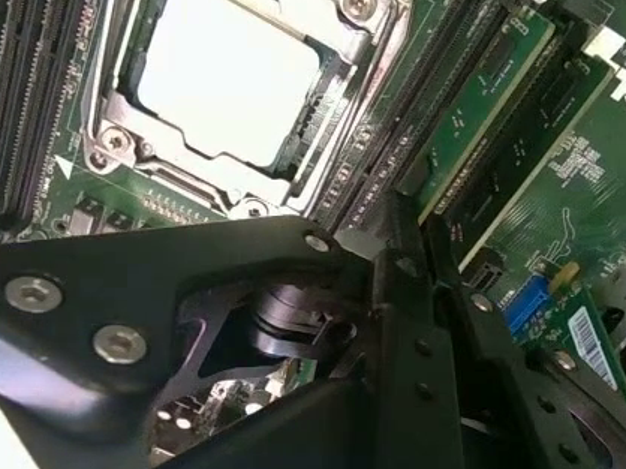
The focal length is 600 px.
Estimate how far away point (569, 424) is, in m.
0.094
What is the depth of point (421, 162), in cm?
17.0
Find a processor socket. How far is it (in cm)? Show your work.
Pixel: (255, 42)
Endpoints: (108, 29), (375, 94)
Size in pixels = sqrt((375 - 108)^2 + (94 - 29)^2) = 275 px
True size ≈ 7.6 cm
Depth = focal length * true size / size in pixels = 600 * 7.6 / 275 = 16.6 cm
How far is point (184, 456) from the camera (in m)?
0.069
